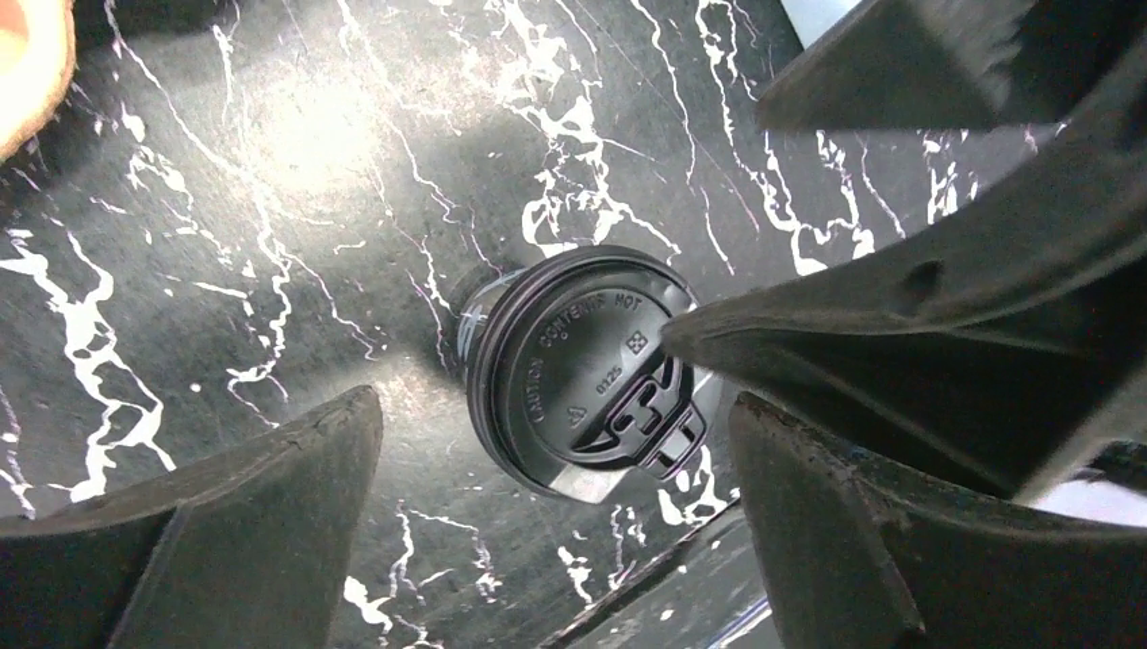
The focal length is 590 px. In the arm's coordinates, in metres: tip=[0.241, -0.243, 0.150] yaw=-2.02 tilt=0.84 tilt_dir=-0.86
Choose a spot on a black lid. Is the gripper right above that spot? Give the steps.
Black lid: pixel (587, 409)
Going straight down, the gripper lands at: (514, 377)
Error right in the picture ≈ 0.025 m
Error up in the picture ≈ -0.012 m
Picture right, in the arm's axes = (cos(yaw), sin(yaw)) = (cos(-2.02), sin(-2.02)) = (-0.434, -0.901)
Picture up, in the arm's axes = (-sin(yaw), cos(yaw)) = (0.901, -0.434)
Move = error right × picture right + error up × picture up = 0.025 × (-0.434, -0.901) + (-0.012) × (0.901, -0.434) = (-0.022, -0.017) m
New position = tip + move = (0.241, -0.243) + (-0.022, -0.017) = (0.219, -0.260) m
Distance to move = √((-0.022)² + (-0.017)²) = 0.028 m
Lined up (within 0.02 m)? 0.028 ≥ 0.02, so no
